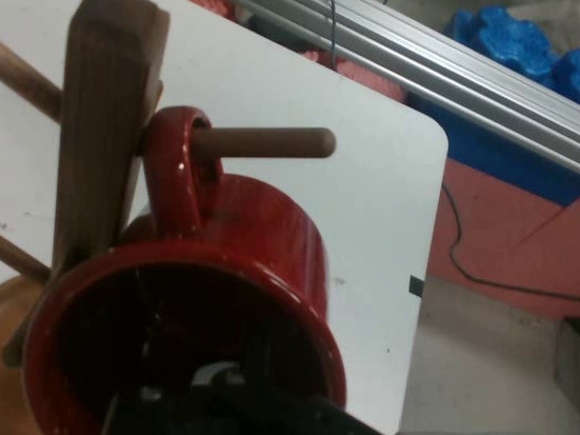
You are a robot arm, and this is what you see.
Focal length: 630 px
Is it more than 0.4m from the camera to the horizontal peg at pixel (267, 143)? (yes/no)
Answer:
no
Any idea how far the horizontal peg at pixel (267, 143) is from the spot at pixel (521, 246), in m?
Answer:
1.059m
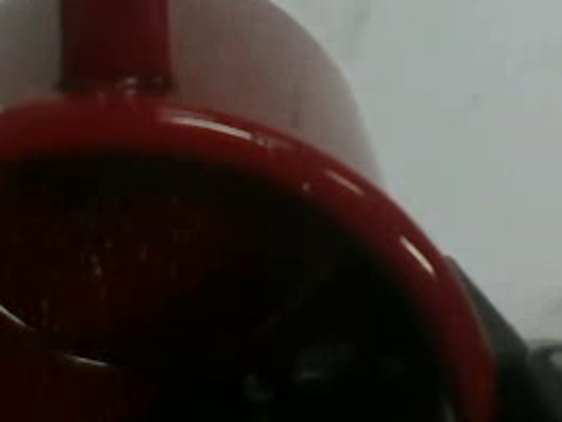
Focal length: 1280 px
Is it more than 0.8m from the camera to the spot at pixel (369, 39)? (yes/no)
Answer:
no
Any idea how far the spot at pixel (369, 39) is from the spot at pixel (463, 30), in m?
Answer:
0.027m
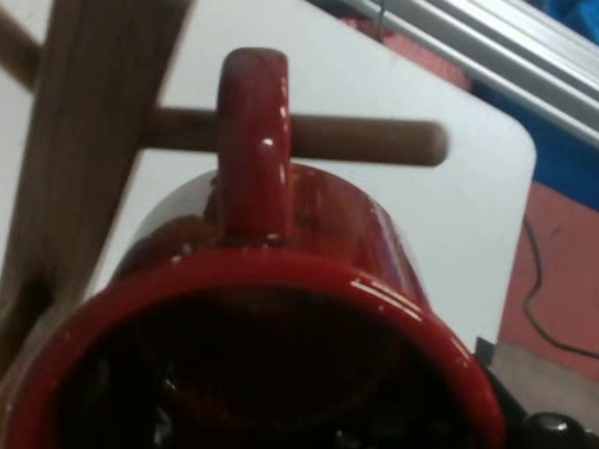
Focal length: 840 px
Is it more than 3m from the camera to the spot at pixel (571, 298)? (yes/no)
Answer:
no
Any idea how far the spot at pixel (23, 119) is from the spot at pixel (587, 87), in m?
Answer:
0.553m
